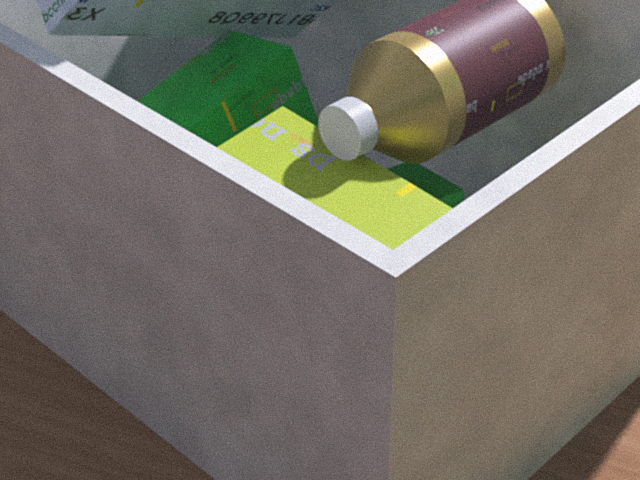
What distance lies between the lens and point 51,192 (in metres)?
0.68

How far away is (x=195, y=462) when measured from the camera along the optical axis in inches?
28.05

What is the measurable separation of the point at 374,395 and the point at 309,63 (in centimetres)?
44.3

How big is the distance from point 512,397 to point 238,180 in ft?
0.62

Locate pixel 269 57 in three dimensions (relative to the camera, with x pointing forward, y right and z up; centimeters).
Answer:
(77.6, -3.1, 11.1)

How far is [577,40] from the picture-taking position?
2.476 ft

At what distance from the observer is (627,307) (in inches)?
27.52

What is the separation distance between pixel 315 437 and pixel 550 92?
0.30 meters

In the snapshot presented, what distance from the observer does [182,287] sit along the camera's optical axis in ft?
2.06

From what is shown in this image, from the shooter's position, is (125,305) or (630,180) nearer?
(630,180)

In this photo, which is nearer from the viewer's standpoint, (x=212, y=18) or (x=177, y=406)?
(x=177, y=406)

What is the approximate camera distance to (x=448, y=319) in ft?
1.80

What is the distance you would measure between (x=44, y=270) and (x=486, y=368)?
0.913 ft

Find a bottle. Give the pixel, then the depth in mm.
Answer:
(445,79), 651 mm

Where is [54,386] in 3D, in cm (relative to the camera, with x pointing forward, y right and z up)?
(76.2, -15.9, -8.8)

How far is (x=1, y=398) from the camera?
754 mm

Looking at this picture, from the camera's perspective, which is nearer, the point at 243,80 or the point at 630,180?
the point at 630,180

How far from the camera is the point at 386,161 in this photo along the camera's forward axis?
934 mm
